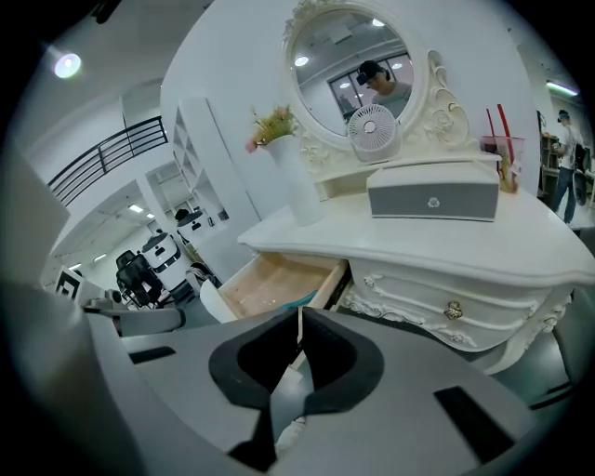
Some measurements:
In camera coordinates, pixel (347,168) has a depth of 0.473 m.
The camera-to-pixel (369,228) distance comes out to 0.265 m.
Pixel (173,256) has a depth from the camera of 1.773 m.
